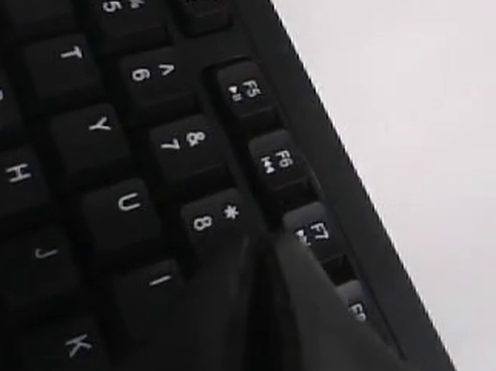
Query: What 3D move, in the hand's own frame, puts the fingertips on the keyboard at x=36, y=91 in centimeters?
Result: Left by 4.7 centimetres, up by 2.1 centimetres and forward by 5.7 centimetres.
